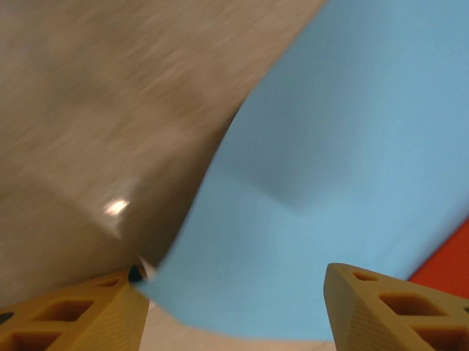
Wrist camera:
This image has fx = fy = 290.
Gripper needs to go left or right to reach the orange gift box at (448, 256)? right
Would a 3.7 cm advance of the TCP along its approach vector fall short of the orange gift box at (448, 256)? Yes.
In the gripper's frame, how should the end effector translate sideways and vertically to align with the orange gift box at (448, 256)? 14.8 cm to the right, then 6.5 cm down.
